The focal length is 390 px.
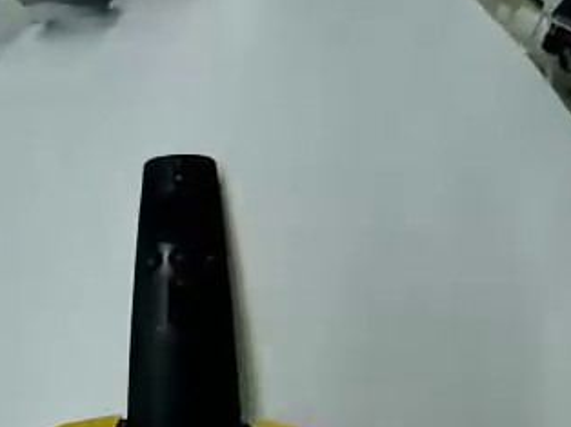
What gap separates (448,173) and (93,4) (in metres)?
0.331

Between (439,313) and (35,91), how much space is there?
308mm

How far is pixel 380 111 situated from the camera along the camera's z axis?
0.238 m

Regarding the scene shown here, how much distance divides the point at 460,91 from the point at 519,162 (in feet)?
0.237

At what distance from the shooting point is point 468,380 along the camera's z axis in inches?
5.60

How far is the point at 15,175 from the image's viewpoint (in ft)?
0.626

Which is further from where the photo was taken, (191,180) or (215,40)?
(215,40)

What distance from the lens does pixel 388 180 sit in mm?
203

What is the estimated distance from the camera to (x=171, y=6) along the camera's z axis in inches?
12.88

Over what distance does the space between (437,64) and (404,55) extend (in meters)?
0.029

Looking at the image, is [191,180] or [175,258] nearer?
[175,258]

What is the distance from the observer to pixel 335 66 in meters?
0.266

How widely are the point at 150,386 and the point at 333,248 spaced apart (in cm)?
10.3

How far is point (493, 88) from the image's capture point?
0.273 m

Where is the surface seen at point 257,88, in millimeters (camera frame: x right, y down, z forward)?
(-16, -82, 244)

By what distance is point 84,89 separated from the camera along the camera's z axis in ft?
0.792

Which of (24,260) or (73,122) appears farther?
(73,122)

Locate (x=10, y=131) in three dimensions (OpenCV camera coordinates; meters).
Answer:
(-0.190, -0.061, 0.215)

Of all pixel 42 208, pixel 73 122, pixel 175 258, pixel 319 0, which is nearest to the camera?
pixel 175 258

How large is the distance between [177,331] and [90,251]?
8.1cm

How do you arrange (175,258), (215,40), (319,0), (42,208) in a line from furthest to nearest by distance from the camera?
1. (319,0)
2. (215,40)
3. (42,208)
4. (175,258)

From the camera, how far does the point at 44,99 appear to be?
0.776 feet

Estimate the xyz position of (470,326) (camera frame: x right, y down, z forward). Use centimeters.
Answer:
(8.7, 4.9, 15.7)
